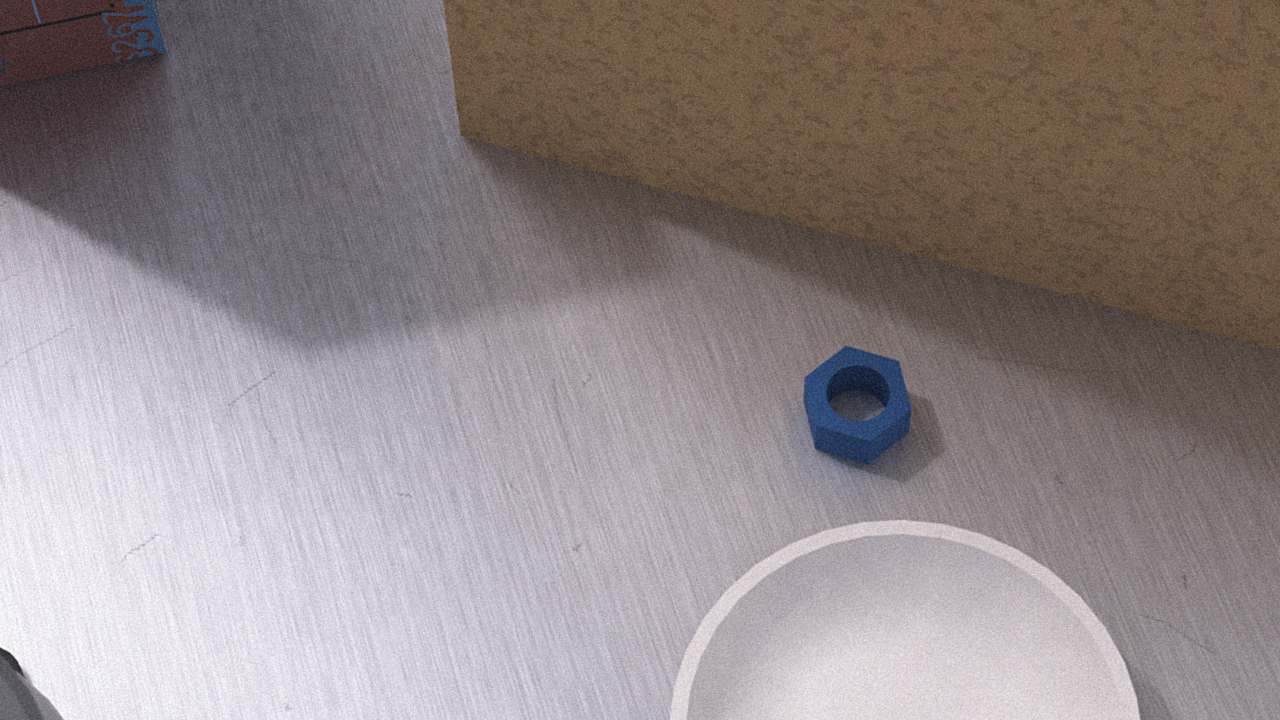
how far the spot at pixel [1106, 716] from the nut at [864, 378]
Close to 8.8 cm.

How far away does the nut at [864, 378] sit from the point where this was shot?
Maybe 59.8 cm.

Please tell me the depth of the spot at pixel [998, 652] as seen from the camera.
About 56.7 cm from the camera.

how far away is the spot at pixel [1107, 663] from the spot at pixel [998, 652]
Somewhere around 2.4 cm.

